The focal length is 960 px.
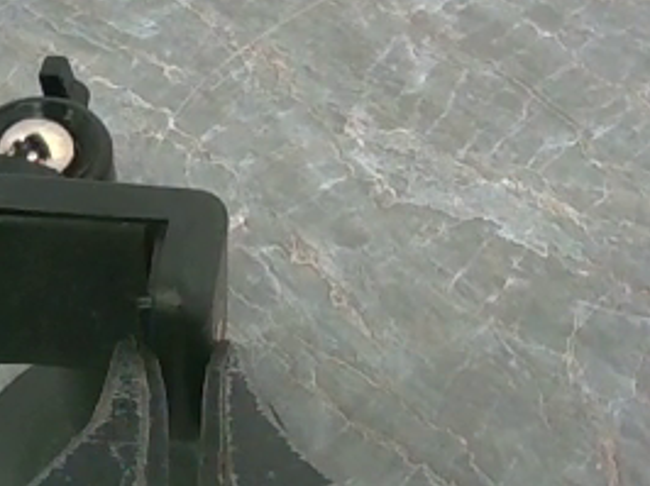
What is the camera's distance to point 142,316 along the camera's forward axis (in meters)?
0.13

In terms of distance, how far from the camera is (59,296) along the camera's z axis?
0.15 metres

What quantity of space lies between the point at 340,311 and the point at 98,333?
202mm

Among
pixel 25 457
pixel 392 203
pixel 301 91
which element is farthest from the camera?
pixel 301 91

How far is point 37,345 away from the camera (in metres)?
0.16

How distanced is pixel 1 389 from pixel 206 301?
0.22m

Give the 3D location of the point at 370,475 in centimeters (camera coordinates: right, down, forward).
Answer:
(1.4, 7.6, 31.7)

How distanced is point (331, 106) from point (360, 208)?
55 mm

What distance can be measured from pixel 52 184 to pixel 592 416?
241 millimetres

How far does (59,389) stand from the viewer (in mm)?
311

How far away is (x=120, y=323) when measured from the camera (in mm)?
152

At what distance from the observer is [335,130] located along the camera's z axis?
401mm

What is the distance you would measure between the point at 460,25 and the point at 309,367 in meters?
0.19

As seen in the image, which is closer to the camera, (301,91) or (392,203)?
(392,203)

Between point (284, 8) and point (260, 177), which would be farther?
point (284, 8)

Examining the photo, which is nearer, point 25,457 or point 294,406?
point 25,457

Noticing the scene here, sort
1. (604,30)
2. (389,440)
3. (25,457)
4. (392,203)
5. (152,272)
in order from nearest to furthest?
(152,272)
(25,457)
(389,440)
(392,203)
(604,30)

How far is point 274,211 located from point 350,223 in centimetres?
3.0

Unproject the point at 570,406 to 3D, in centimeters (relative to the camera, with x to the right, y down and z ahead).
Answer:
(8.2, 5.5, 33.6)

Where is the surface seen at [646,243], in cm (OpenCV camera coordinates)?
(12.0, 0.0, 37.7)

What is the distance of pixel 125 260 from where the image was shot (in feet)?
0.47

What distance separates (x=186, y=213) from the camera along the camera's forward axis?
140 mm

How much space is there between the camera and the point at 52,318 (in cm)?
15.2
